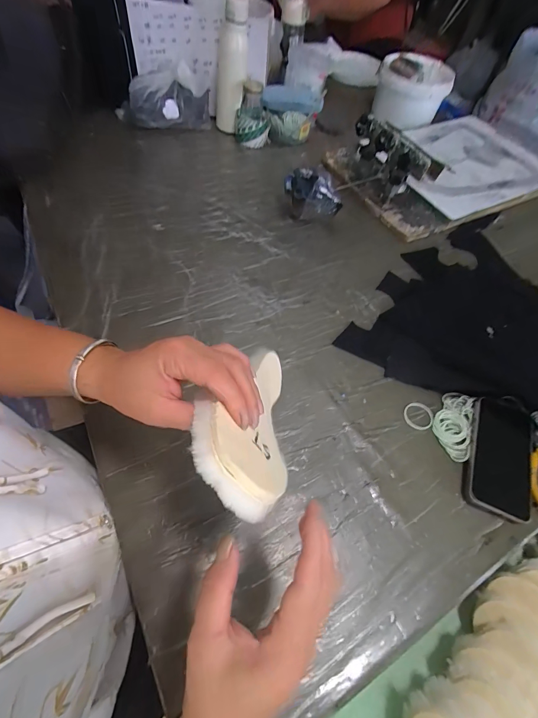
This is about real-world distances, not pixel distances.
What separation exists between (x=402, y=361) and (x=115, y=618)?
1.602ft

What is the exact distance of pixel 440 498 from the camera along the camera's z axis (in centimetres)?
42.1

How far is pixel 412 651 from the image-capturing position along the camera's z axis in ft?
1.23

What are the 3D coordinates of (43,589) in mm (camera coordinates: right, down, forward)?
(-148, 151, 216)

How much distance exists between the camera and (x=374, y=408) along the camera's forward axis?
1.576 feet

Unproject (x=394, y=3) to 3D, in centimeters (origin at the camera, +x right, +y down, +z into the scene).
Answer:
(44.3, -126.1, 117.2)

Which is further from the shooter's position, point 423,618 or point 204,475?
point 423,618

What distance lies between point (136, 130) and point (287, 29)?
19.24 inches

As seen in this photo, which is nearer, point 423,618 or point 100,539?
point 100,539

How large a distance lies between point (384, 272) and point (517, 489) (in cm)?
41.7

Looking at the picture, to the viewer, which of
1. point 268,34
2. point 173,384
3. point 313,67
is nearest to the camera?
point 173,384

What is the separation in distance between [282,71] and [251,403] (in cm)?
94.7

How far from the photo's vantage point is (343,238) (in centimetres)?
68.7

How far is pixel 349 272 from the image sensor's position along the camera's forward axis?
2.071 feet

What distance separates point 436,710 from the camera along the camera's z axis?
0.30m

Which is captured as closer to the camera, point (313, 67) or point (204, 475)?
point (204, 475)

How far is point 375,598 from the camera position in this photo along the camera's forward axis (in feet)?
1.16

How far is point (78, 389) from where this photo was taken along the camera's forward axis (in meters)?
0.28

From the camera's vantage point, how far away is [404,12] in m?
1.21

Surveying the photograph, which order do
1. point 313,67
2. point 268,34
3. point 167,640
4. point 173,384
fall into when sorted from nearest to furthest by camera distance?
point 173,384
point 167,640
point 268,34
point 313,67

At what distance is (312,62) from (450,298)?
0.69 metres

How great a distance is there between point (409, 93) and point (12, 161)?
103.7cm

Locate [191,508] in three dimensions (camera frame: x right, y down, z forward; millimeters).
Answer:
(-89, 172, 380)
